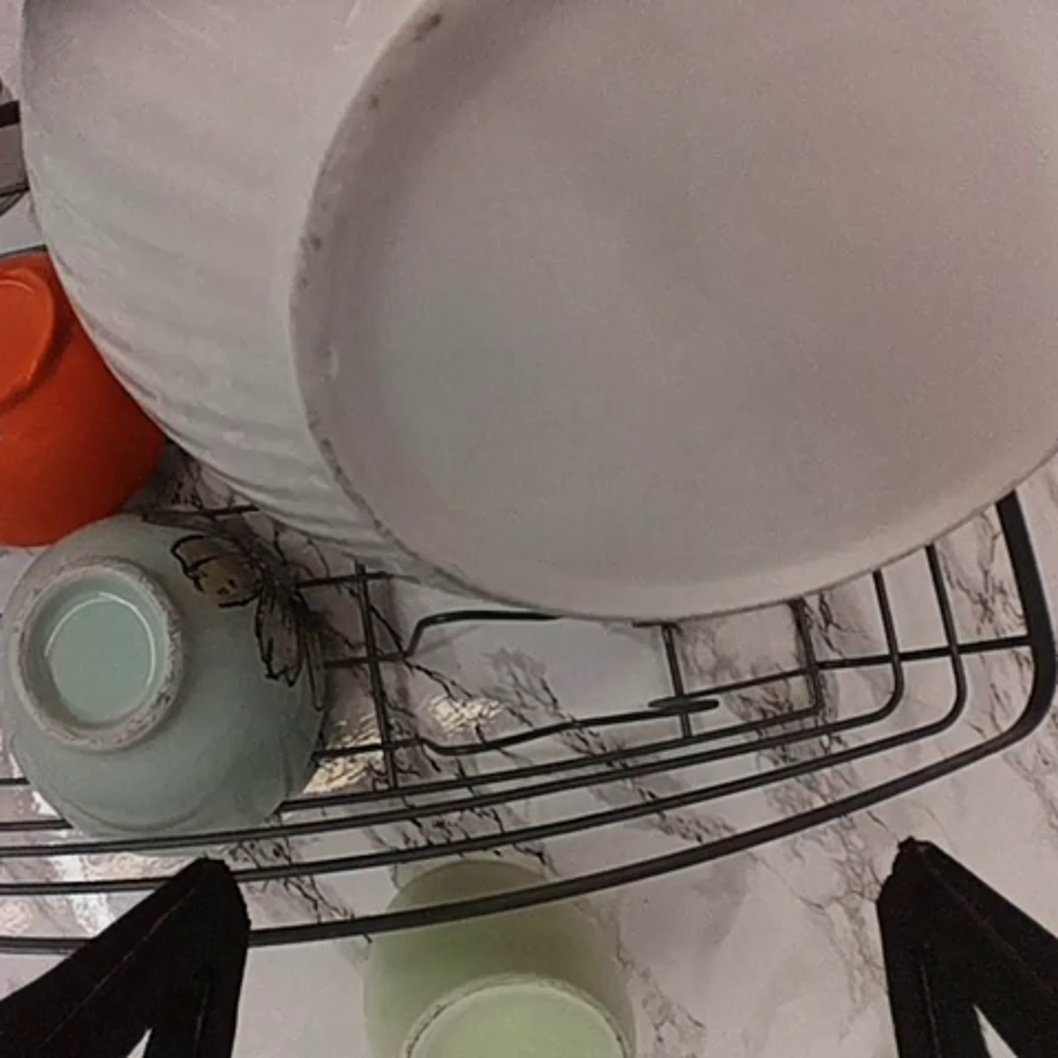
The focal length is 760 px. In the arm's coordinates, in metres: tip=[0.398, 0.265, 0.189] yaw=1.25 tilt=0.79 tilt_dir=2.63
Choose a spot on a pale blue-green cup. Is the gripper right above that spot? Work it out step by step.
Pale blue-green cup: at (162, 704)
Spot straight below the gripper: (468, 813)
Gap right in the image ≈ -0.089 m
Gap up in the image ≈ 0.030 m
Image right, in the arm's axes = (cos(yaw), sin(yaw)) = (cos(1.25), sin(1.25)) = (0.315, 0.949)
Image up, in the arm's axes = (-sin(yaw), cos(yaw)) = (-0.949, 0.315)
Move = gap right × image right + gap up × image up = -0.089 × (0.315, 0.949) + 0.030 × (-0.949, 0.315) = (-0.057, -0.075) m
New position = tip + move = (0.398, 0.265) + (-0.057, -0.075) = (0.341, 0.190) m
Length of the move = √((-0.057)² + (-0.075)²) = 0.094 m
Lined up (within 0.02 m)? 0.094 ≥ 0.02, so no
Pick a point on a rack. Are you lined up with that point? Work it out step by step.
Rack: at (695, 743)
Spot straight below the gripper: (468, 813)
Gap right in the image ≈ 0.086 m
Gap up in the image ≈ 0.026 m
Image right, in the arm's axes = (cos(yaw), sin(yaw)) = (cos(1.25), sin(1.25)) = (0.315, 0.949)
Image up, in the arm's axes = (-sin(yaw), cos(yaw)) = (-0.949, 0.315)
Move = gap right × image right + gap up × image up = 0.086 × (0.315, 0.949) + 0.026 × (-0.949, 0.315) = (0.002, 0.090) m
New position = tip + move = (0.398, 0.265) + (0.002, 0.090) = (0.400, 0.355) m
Length of the move = √(0.002² + 0.090²) = 0.090 m
Lined up (within 0.02 m)? 0.090 ≥ 0.02, so no
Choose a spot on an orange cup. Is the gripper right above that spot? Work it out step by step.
Orange cup: at (34, 446)
Spot straight below the gripper: (468, 813)
Gap right in the image ≈ -0.152 m
Gap up in the image ≈ 0.109 m
Image right, in the arm's axes = (cos(yaw), sin(yaw)) = (cos(1.25), sin(1.25)) = (0.315, 0.949)
Image up, in the arm's axes = (-sin(yaw), cos(yaw)) = (-0.949, 0.315)
Move = gap right × image right + gap up × image up = -0.152 × (0.315, 0.949) + 0.109 × (-0.949, 0.315) = (-0.151, -0.110) m
New position = tip + move = (0.398, 0.265) + (-0.151, -0.110) = (0.247, 0.155) m
Length of the move = √((-0.151)² + (-0.110)²) = 0.187 m
Lined up (within 0.02 m)? 0.187 ≥ 0.02, so no
